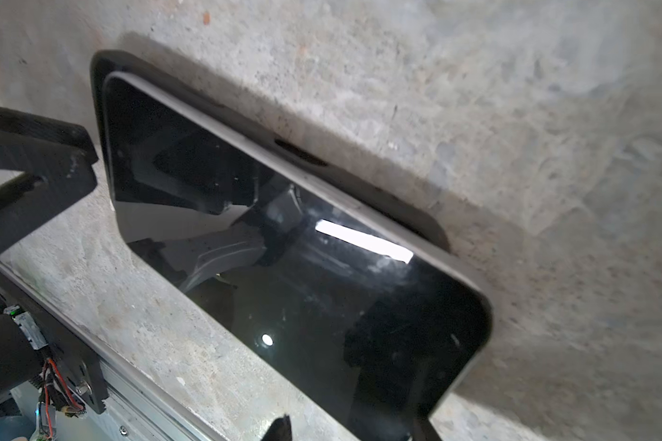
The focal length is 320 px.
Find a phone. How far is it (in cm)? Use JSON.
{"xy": [355, 306], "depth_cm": 9.4}
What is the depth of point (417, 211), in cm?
8.8
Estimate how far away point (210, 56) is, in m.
0.11
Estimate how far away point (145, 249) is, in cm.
14.8
